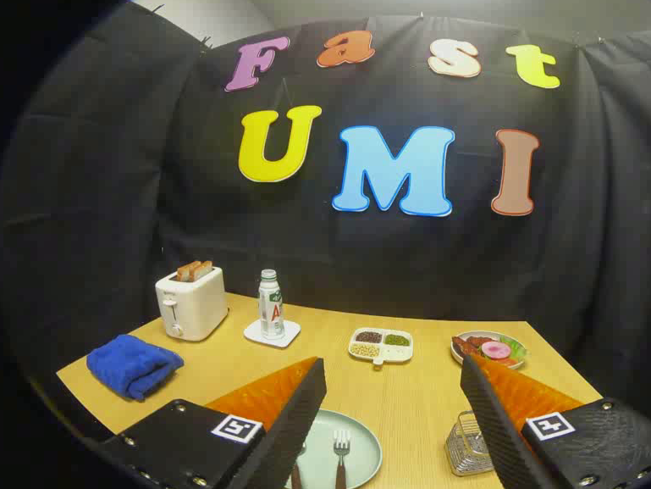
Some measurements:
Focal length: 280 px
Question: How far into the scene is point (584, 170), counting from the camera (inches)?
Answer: 16.1 inches

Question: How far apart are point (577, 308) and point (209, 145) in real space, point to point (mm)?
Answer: 1121 millimeters

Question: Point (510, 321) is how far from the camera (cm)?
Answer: 54.4 centimeters

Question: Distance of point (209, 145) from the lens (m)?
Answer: 0.727 meters

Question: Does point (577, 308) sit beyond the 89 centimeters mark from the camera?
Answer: no

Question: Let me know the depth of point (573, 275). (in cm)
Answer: 45.4 centimeters

